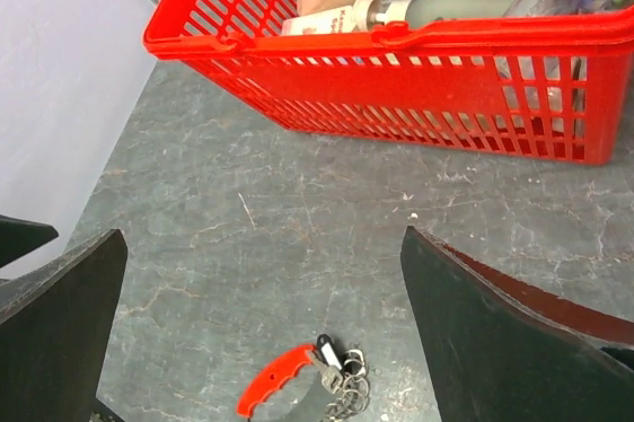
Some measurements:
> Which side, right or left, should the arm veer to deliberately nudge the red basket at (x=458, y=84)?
right
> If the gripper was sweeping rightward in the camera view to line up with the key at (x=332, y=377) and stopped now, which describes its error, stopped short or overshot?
stopped short
